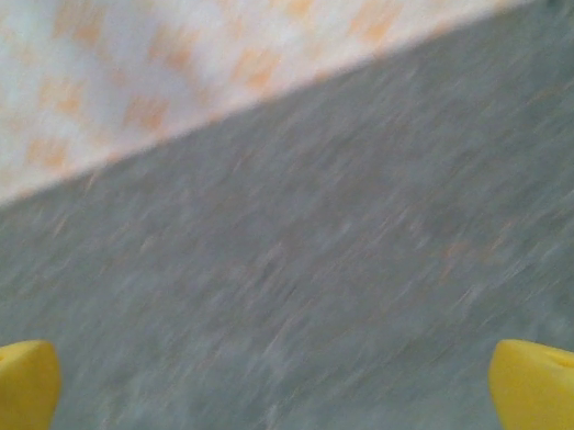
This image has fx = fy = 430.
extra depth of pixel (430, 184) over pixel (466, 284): 58 mm
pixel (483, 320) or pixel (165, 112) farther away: pixel (165, 112)
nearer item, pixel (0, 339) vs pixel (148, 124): pixel (0, 339)
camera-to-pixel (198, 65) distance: 475 mm
